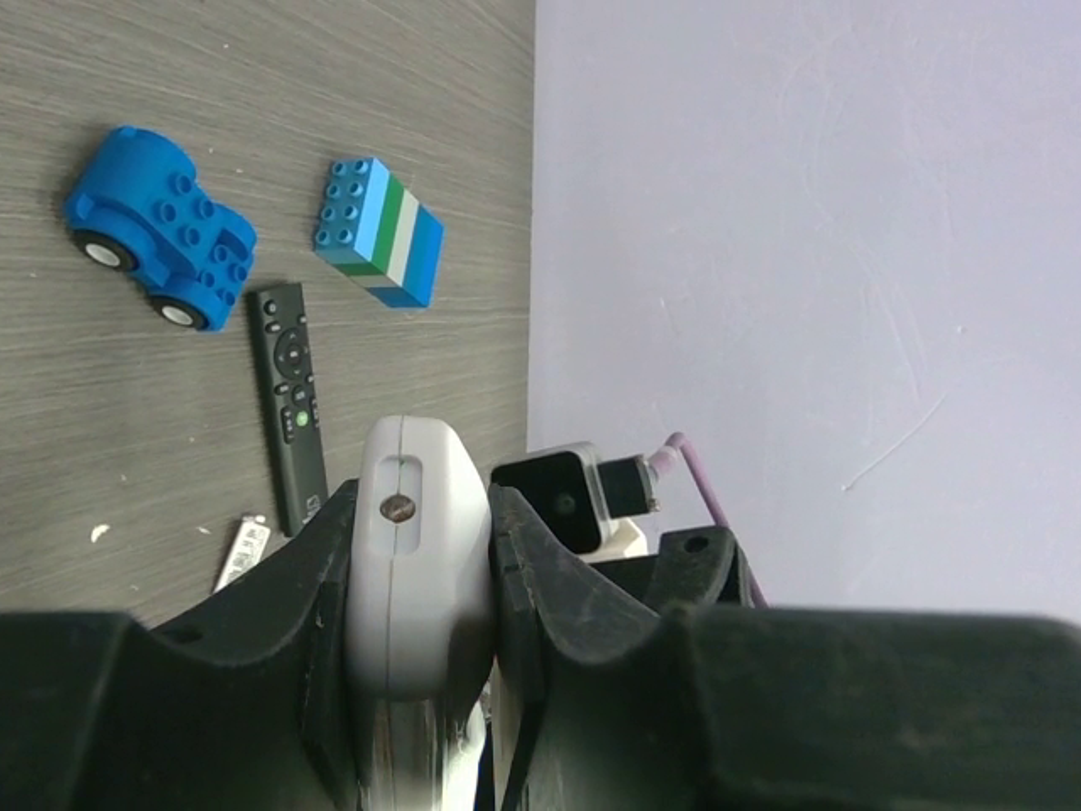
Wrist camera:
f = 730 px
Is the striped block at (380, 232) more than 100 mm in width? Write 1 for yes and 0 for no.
0
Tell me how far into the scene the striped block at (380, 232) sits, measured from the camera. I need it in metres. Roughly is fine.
0.47 m
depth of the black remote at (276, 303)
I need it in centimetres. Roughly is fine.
42 cm
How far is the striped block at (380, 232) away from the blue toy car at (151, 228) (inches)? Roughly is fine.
7 in
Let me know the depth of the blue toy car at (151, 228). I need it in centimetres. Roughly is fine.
31 cm
